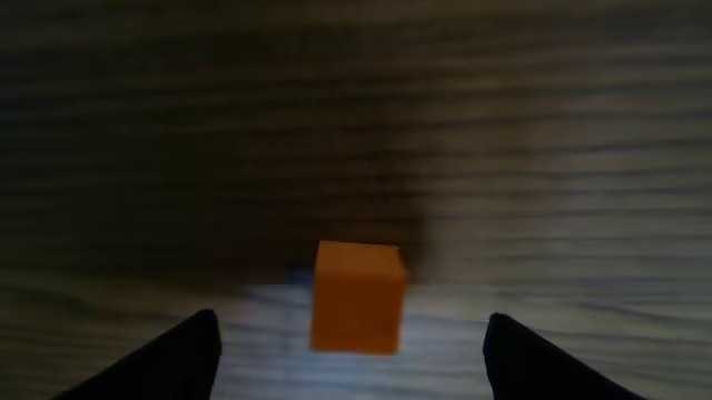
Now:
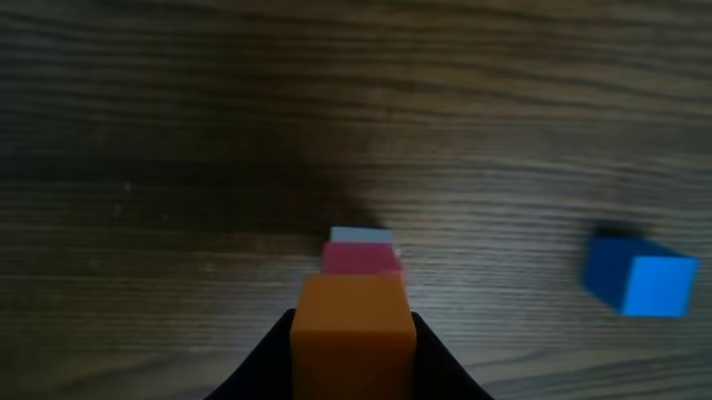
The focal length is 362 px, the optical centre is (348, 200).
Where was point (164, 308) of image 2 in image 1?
out of view
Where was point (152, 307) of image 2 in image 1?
out of view
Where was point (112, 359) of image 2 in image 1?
out of view
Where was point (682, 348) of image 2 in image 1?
out of view
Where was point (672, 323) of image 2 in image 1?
out of view
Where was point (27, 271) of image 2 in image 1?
out of view
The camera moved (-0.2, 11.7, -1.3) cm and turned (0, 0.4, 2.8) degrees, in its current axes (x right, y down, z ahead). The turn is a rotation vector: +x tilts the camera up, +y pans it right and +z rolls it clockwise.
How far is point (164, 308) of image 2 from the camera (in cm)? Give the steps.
In image 1: out of view, so can't triangulate
Depth ≈ 16.5 cm
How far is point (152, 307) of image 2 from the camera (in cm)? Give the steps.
In image 1: out of view, so can't triangulate
Depth ≈ 16.4 cm
